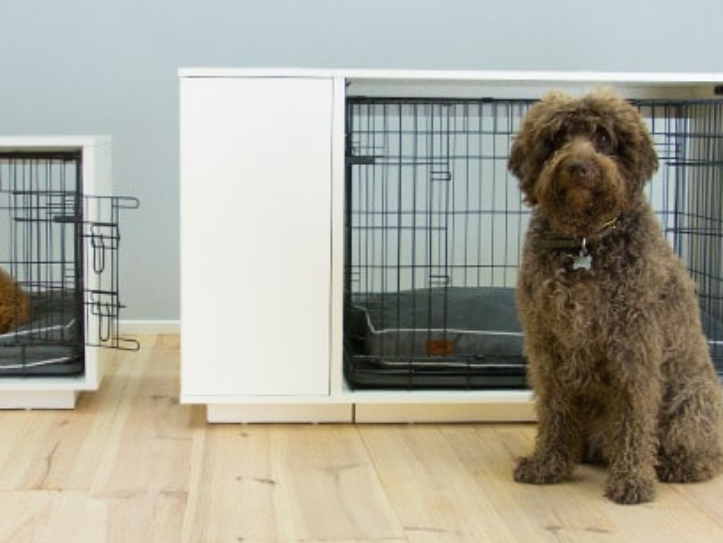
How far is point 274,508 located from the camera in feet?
8.59

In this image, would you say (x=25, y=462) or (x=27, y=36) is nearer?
(x=25, y=462)

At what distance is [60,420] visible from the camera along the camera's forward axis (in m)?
3.32

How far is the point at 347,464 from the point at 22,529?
32.6 inches

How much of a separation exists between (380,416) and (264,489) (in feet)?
2.13

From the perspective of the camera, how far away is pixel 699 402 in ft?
9.24

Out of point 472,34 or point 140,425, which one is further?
point 472,34

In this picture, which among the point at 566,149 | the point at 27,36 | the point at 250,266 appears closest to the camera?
the point at 566,149

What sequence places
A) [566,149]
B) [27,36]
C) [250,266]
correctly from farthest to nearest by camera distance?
[27,36] > [250,266] > [566,149]

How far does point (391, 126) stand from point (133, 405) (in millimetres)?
1515

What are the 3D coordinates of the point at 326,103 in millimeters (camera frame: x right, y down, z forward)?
(-91, -430, 3191)

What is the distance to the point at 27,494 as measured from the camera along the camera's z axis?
2.67m

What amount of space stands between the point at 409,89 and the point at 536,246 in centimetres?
185

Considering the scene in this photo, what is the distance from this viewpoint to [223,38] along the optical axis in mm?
4412

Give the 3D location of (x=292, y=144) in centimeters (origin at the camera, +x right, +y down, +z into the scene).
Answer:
(-18, -33, 320)

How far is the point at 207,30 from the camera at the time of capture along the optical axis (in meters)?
4.40

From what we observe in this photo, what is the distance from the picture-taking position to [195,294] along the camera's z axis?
321cm

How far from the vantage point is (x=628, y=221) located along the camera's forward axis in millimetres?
2716

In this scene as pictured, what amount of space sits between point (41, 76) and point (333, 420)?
6.01ft

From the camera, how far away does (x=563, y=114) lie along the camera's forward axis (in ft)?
8.54

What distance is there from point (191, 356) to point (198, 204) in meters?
0.40

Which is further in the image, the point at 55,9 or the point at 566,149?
the point at 55,9

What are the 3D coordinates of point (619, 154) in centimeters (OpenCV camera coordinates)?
(53, -24, 263)
